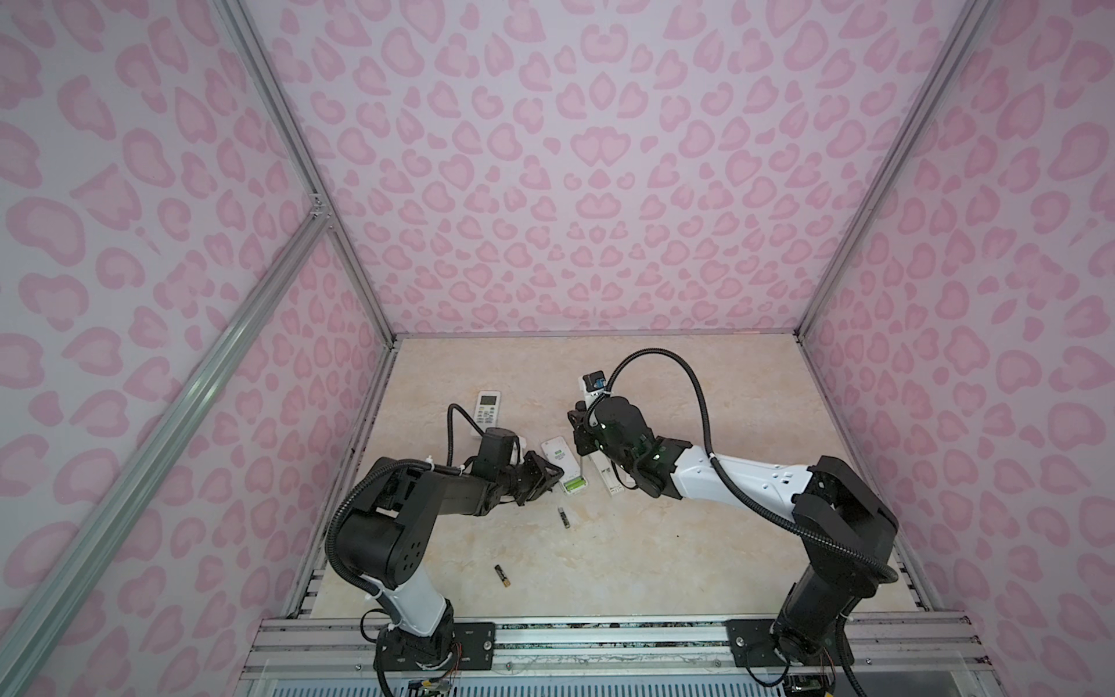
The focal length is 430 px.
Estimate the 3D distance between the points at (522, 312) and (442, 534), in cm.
60.6
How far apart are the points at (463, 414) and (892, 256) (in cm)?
98.6
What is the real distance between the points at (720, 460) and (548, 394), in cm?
58.3
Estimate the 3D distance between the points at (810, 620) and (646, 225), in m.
0.82
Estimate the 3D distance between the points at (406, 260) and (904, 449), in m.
1.21
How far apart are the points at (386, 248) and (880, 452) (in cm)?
124.9
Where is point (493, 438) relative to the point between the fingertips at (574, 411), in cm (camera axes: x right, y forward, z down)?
-14.3, -9.2, 4.0
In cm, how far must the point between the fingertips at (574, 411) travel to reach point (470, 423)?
23.1
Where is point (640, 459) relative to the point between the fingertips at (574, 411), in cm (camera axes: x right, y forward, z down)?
10.1, -20.6, 5.4
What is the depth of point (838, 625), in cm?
60.0
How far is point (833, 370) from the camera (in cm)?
116.2
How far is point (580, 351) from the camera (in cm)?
119.9
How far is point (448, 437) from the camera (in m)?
0.82
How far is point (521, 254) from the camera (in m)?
1.07
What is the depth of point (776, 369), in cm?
115.2
